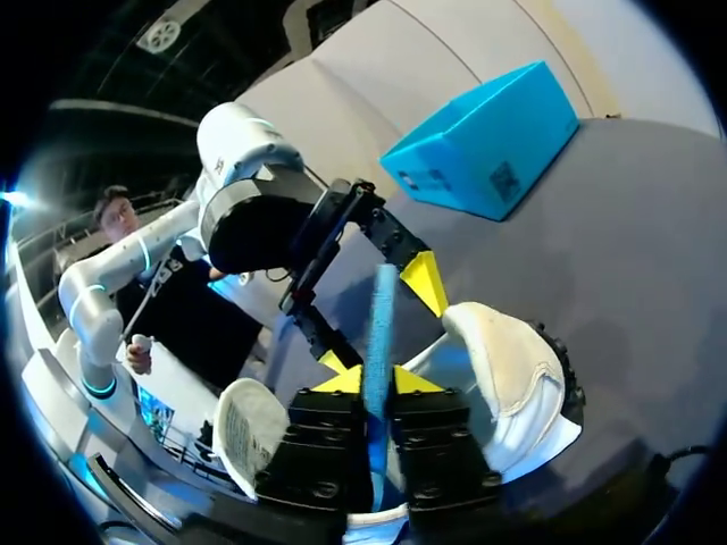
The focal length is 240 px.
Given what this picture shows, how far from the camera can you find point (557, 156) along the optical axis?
266 millimetres

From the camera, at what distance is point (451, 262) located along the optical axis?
318 millimetres

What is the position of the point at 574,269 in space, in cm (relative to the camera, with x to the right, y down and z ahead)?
(17.9, -0.9, 16.6)

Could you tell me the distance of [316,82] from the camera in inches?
49.28

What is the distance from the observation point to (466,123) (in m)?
0.227

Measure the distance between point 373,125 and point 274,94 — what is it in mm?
759

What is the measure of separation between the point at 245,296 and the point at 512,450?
2.099 m

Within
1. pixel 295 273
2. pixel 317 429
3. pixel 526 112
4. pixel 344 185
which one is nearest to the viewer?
pixel 317 429

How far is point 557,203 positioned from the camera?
0.736 feet

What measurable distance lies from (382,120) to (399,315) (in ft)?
5.563

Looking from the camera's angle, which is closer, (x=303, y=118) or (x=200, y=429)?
(x=303, y=118)

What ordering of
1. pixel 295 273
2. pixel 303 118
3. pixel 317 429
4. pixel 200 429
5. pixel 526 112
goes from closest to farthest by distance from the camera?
pixel 317 429
pixel 295 273
pixel 526 112
pixel 303 118
pixel 200 429

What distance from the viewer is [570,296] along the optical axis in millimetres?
156

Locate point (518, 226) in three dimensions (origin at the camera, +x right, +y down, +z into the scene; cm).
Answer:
(17.5, -6.6, 25.9)

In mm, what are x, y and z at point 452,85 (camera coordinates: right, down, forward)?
(547, -1444, 1288)

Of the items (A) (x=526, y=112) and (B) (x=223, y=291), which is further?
(B) (x=223, y=291)

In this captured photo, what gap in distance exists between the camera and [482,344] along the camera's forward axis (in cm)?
7.7

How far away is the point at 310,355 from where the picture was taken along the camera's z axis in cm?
45.4

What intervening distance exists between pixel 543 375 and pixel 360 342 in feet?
1.008

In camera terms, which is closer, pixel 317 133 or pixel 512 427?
pixel 512 427

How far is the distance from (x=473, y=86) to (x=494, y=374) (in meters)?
2.028

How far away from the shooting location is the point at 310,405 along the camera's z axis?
7.4 cm

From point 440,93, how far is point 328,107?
0.824 meters
